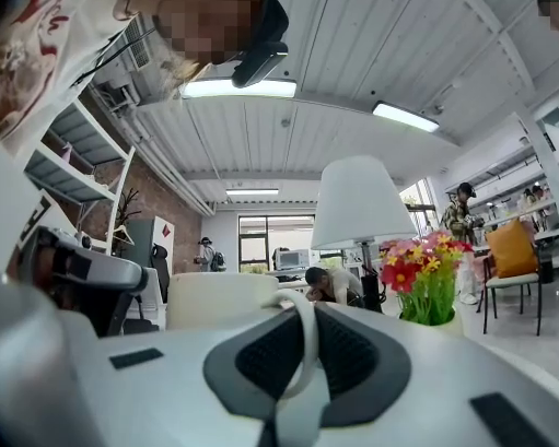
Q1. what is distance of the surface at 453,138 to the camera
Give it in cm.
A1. ~193.0 cm

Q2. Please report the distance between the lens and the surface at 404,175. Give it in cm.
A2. ~350.9 cm

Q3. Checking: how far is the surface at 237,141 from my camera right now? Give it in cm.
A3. ~269.5 cm

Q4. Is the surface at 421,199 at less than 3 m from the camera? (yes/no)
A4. no

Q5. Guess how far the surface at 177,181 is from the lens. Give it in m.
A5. ~3.132 m

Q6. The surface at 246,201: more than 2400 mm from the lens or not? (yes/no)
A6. yes

